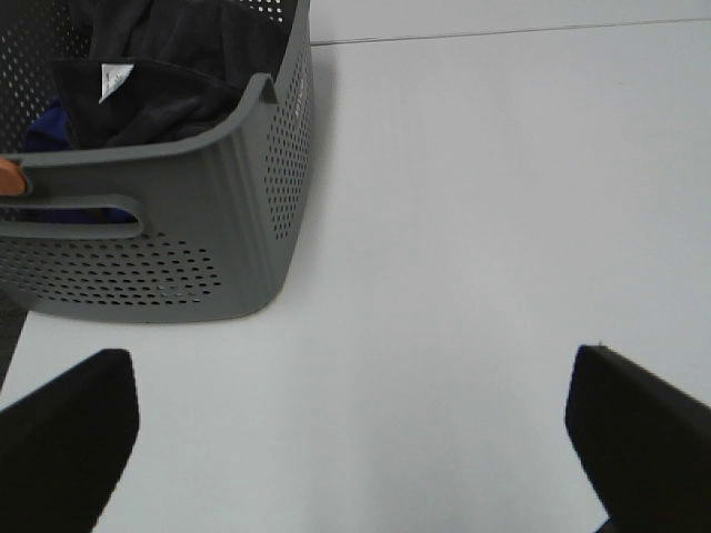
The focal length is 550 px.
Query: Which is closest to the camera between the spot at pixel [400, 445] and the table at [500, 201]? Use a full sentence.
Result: Of the spot at pixel [400, 445] and the table at [500, 201], the shallower in depth is the spot at pixel [400, 445].
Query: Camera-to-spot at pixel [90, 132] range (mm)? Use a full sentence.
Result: Along the camera's viewing axis, the spot at pixel [90, 132] is 469 millimetres out.
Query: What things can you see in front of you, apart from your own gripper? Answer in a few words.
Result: Grey basket, dark fabric items, white tabletop
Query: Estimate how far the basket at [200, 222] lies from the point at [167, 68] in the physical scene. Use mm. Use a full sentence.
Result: The point at [167, 68] and the basket at [200, 222] sit about 176 millimetres from each other.
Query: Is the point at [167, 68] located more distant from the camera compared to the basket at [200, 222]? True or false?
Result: true
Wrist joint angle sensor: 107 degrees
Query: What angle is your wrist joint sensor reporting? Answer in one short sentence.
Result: My wrist joint sensor reads 107 degrees.
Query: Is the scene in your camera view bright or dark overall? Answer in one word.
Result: Bright
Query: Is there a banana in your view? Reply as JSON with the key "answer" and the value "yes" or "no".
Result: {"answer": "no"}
